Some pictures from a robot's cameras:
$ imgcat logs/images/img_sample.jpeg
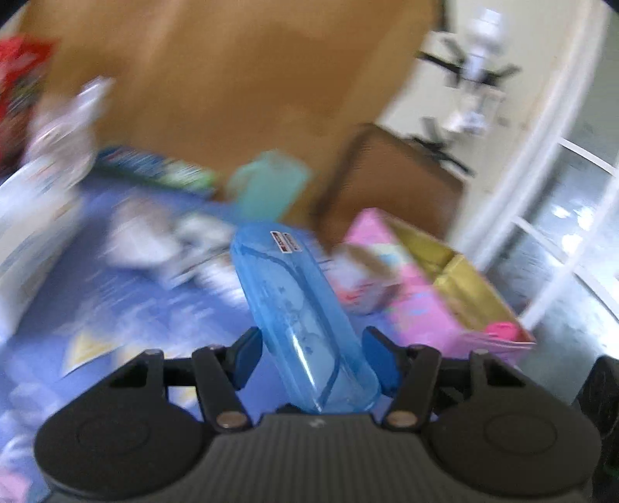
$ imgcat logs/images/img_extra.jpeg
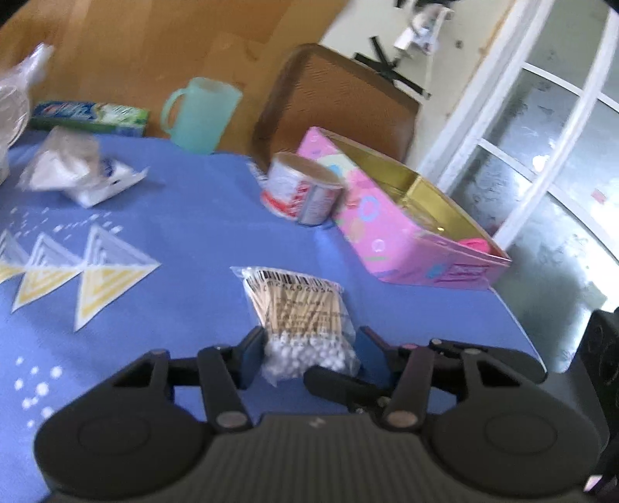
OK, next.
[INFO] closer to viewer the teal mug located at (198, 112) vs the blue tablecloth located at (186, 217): The blue tablecloth
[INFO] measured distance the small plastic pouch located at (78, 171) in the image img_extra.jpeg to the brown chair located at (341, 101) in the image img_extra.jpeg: 45 centimetres
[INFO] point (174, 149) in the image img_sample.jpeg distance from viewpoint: 41 centimetres
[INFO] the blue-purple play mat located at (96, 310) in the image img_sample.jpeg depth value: 17 centimetres
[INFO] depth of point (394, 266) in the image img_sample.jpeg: 38 centimetres
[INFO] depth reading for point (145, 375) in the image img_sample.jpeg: 8 centimetres
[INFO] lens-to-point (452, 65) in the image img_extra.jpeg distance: 52 centimetres
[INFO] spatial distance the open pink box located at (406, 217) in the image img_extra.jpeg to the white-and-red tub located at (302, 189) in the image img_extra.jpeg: 11 centimetres
